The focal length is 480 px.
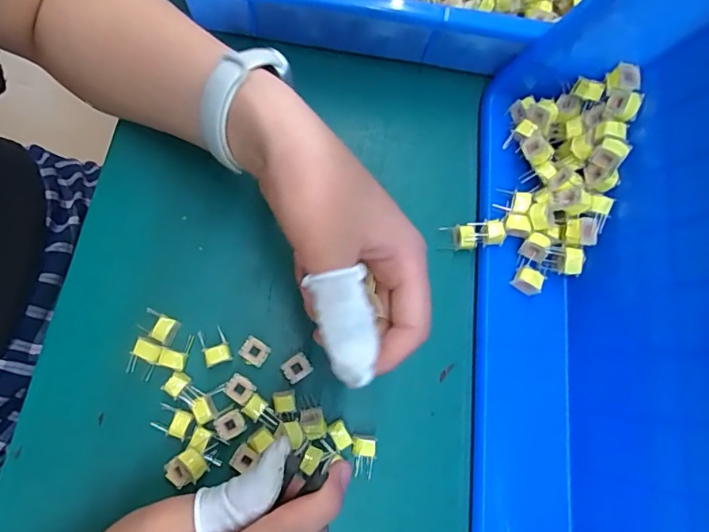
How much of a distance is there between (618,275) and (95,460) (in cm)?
32.8

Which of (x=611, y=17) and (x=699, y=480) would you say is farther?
(x=611, y=17)

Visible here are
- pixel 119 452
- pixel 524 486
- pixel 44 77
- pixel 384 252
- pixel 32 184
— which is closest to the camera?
pixel 384 252

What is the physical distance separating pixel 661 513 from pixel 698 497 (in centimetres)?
2.2

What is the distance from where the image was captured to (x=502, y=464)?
0.31 meters

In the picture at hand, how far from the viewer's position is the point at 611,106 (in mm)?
301

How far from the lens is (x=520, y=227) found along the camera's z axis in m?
0.31

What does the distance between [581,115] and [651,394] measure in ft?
0.56

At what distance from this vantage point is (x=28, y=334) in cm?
36.3

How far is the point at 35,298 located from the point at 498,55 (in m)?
0.39

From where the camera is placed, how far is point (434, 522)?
297mm

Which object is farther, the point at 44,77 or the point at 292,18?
the point at 44,77

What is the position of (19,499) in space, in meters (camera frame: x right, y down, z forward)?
(-0.194, 0.135, 0.261)

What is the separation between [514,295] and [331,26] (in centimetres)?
21.8

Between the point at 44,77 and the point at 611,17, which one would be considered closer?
the point at 611,17

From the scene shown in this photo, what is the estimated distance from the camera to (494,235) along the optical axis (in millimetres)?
307

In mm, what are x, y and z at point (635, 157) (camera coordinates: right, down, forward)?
(164, -64, 297)

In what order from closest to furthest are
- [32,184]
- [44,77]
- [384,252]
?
[384,252] → [32,184] → [44,77]

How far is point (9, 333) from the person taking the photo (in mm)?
353

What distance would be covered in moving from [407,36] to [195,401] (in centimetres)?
27.2

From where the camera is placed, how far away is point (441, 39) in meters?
0.32

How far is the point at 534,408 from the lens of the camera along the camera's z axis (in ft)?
1.02

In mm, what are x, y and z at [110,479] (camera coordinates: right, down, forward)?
(-143, 125, 269)
